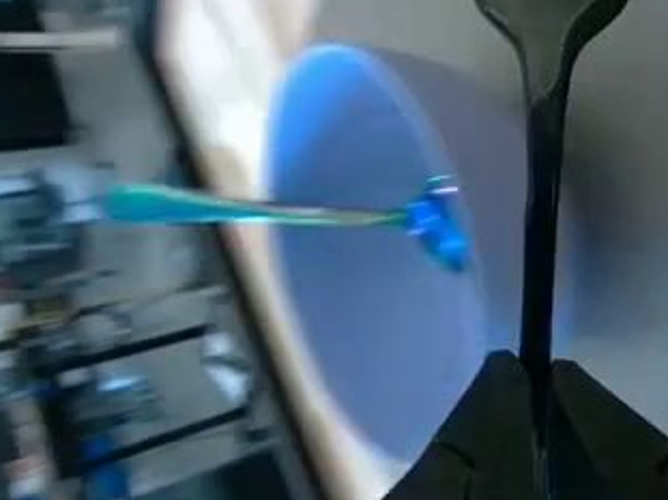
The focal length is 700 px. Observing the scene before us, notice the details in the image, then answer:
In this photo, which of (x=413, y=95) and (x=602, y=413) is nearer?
(x=602, y=413)

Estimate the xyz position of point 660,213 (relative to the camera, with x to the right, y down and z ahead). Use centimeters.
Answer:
(10.3, -1.2, 20.6)

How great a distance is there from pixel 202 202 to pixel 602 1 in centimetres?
24.0

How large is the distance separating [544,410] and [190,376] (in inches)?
153.08

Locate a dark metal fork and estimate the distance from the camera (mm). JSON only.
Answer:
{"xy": [544, 134], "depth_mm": 99}

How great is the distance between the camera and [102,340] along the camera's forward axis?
3503mm

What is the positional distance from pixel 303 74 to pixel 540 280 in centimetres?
16.7

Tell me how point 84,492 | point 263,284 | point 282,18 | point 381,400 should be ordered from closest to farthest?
point 381,400 → point 282,18 → point 263,284 → point 84,492

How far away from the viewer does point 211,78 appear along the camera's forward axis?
58.1cm

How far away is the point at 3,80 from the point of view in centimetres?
520.5

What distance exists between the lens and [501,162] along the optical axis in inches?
7.74

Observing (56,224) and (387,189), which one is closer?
(387,189)

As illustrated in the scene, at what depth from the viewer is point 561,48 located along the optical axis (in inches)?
3.85

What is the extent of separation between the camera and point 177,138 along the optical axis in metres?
0.67

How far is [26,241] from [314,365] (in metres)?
5.37

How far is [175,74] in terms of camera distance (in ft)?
2.20

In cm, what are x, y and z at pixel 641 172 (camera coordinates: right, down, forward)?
(9.8, -2.5, 21.0)

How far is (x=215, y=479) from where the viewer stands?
8.933ft
